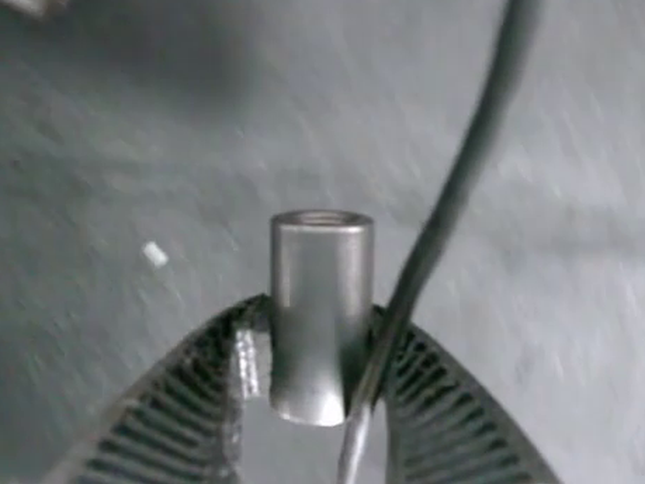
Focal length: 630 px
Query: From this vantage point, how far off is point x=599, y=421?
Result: about 20.2 cm
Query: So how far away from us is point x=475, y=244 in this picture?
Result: about 17.7 cm
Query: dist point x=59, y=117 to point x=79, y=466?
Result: about 11.2 cm
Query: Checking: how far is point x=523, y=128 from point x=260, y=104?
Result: about 6.8 cm
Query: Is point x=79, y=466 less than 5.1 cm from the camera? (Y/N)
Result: N
